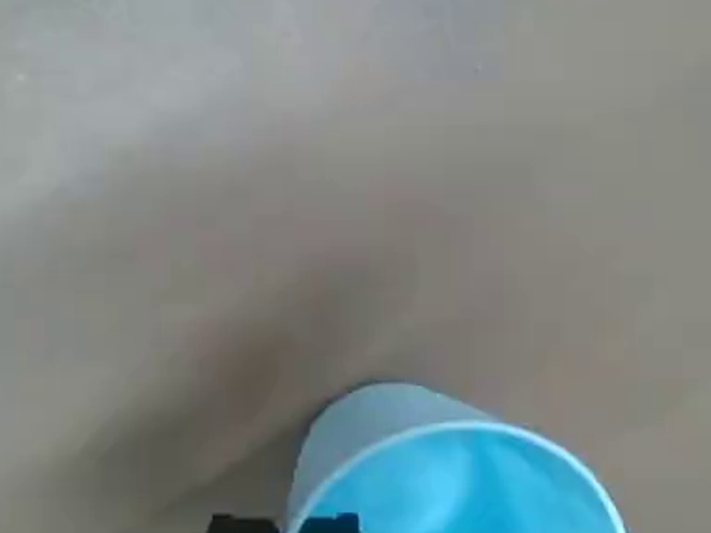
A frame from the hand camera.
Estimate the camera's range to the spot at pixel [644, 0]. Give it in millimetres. 227 mm.
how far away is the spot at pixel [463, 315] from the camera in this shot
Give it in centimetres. 22.7 cm.
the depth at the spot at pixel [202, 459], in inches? 8.4 in.
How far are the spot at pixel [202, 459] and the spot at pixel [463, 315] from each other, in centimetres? 9.2 cm.
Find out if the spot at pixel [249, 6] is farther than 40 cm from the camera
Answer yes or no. No.
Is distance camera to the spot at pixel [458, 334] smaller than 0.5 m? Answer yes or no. Yes.
